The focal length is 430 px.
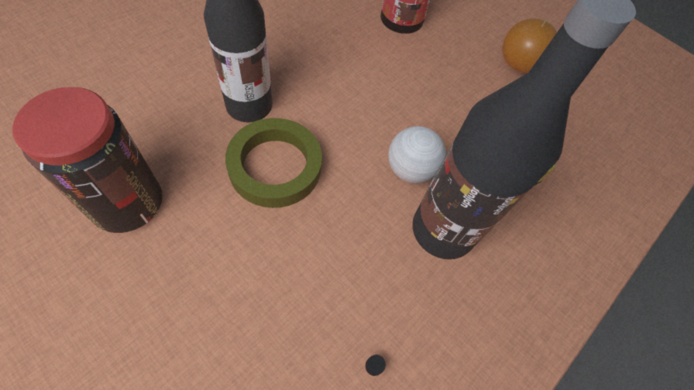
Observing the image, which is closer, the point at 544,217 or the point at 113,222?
the point at 113,222

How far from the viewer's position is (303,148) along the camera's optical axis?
20.14 inches

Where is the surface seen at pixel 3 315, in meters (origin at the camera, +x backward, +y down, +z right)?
(-0.407, 0.115, -0.328)

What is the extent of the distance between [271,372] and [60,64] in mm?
478

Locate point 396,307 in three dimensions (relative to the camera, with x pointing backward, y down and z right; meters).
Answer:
(-0.445, 0.118, 0.052)

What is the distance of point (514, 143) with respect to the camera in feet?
0.982

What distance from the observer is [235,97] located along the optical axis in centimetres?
49.9

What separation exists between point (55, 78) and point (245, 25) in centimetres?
30.2

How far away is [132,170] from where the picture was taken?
39.4 cm

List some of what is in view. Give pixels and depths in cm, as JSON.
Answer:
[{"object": "jar", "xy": [88, 157], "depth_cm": 34.5}, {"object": "ball", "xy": [417, 154], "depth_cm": 46.5}, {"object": "bottle", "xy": [514, 135], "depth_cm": 29.7}]

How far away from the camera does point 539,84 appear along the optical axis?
27.2cm

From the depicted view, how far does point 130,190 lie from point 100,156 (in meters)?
0.060

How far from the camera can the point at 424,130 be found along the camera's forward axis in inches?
18.79

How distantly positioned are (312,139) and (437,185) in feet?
0.571

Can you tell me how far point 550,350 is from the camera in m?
0.438

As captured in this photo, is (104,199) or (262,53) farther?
(262,53)

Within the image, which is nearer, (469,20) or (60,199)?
(60,199)

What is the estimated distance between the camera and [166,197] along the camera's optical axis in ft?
1.574
